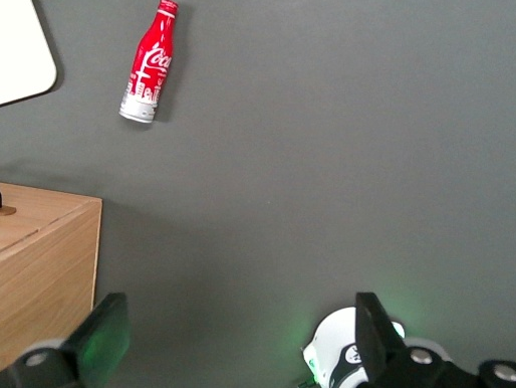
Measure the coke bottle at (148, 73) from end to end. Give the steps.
Real size ≈ 19.3 cm
Endpoints: (134, 120), (171, 0)
Size in the image = √((171 − 134)² + (120 − 0)²) = 126 px
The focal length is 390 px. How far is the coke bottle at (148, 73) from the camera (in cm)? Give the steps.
Depth = focal length × real size / size in the image = 390 × 19.3 / 126 = 59.7 cm
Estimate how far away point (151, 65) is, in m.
0.59
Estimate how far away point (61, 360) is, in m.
0.11
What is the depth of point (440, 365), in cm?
9.2
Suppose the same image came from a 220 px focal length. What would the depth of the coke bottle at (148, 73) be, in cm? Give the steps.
Depth = focal length × real size / size in the image = 220 × 19.3 / 126 = 33.7 cm
